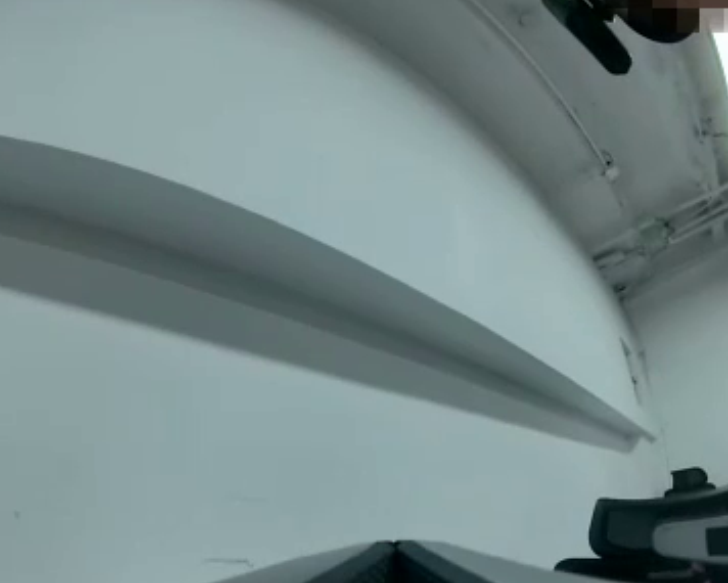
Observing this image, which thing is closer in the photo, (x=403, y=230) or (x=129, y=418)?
(x=129, y=418)

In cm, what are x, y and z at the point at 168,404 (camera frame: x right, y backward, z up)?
(-29.7, -40.0, -15.2)

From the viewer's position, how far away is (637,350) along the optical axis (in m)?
2.283

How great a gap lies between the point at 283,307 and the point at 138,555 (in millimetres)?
477

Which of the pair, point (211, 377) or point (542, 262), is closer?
point (211, 377)

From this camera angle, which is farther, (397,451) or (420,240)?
(420,240)

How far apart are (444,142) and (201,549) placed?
55.27 inches

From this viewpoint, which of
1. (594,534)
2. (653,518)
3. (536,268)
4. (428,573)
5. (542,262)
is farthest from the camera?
(542,262)

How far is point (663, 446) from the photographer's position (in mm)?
1923

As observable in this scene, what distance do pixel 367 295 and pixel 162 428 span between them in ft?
1.417

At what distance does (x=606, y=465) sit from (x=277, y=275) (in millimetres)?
1859

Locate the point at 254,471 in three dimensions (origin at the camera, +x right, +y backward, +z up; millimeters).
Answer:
(-177, -409, -270)

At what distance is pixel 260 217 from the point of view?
1.565ft

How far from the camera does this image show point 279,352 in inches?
21.55

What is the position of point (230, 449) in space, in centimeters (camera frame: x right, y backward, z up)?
(-21.2, -41.0, -23.1)

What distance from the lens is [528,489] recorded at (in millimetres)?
742

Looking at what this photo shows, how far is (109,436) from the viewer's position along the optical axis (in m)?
0.329

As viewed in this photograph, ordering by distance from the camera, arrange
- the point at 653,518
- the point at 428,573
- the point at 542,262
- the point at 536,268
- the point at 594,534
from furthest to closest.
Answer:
the point at 542,262 > the point at 536,268 > the point at 594,534 > the point at 653,518 > the point at 428,573

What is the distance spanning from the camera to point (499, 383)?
90.8 centimetres

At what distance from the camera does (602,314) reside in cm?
171.9

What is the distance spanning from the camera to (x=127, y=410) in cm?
36.2

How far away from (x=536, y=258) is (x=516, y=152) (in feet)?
3.440

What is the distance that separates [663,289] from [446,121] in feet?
9.425
